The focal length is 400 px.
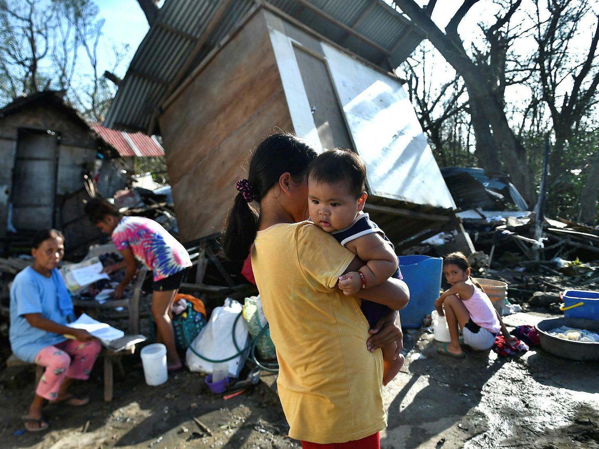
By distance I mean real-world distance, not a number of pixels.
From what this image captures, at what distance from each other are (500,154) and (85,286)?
1340 centimetres

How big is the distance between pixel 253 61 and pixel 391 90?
3030mm

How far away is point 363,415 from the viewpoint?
1286mm

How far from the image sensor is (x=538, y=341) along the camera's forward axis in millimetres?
4384

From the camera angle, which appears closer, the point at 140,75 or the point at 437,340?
the point at 437,340

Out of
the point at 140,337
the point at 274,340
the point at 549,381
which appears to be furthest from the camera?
the point at 140,337

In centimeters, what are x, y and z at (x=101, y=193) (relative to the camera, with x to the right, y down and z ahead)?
(-567, -89, 1130)

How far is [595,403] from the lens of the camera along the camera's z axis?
10.5 ft

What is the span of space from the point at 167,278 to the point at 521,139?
2022cm

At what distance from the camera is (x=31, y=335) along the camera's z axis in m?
3.77

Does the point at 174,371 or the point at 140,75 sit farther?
the point at 140,75

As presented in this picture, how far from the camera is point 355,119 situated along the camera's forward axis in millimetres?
6086

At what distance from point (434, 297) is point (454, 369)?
1.35 metres

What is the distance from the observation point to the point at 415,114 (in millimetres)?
7775

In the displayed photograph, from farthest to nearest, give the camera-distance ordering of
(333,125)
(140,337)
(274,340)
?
(333,125) > (140,337) > (274,340)

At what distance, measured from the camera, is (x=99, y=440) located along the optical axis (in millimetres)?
3377

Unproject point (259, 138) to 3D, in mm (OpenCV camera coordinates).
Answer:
(-548, -1183, 5417)

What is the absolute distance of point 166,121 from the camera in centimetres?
738

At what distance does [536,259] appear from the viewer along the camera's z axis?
8.20m

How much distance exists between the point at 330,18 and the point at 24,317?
6146 mm

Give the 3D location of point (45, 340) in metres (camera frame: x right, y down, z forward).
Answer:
(-2.46, 1.13, 3.81)

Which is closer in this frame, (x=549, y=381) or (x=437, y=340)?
(x=549, y=381)

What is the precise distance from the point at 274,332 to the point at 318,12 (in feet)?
21.0
